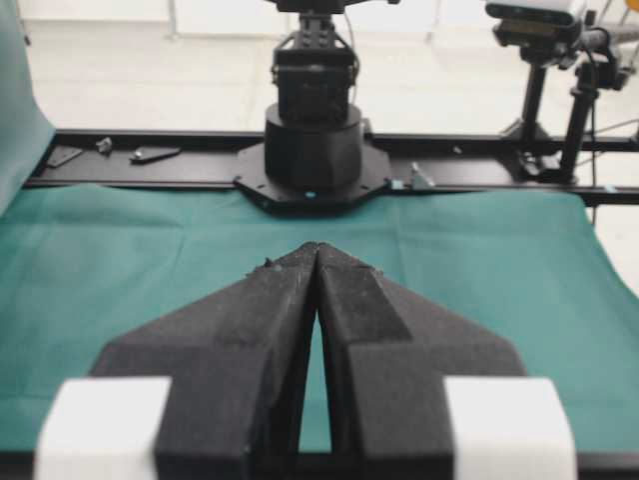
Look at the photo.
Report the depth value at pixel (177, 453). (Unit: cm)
Maybe 5.2 cm.
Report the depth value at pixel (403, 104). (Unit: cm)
Maybe 288.4 cm.
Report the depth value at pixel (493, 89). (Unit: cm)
Maybe 303.7 cm.
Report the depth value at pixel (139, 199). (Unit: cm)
Maybe 66.2 cm.
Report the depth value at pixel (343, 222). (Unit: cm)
Maybe 65.3 cm.
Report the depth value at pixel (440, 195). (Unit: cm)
Maybe 70.2 cm.
